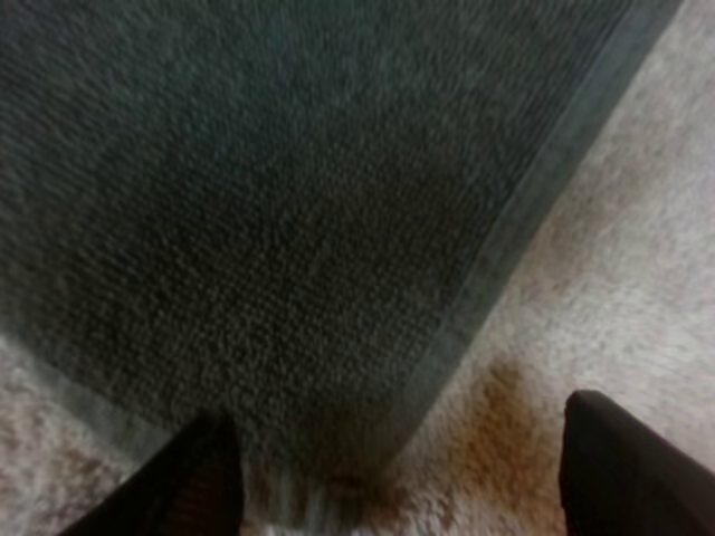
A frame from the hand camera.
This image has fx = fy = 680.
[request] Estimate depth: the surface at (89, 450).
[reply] ~13.0 cm.
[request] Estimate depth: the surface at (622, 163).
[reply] ~14.4 cm.
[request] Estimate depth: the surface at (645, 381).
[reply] ~14.2 cm.
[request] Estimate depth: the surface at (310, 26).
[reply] ~13.5 cm.
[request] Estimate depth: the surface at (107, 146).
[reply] ~12.9 cm.
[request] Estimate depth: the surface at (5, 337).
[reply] ~12.7 cm.
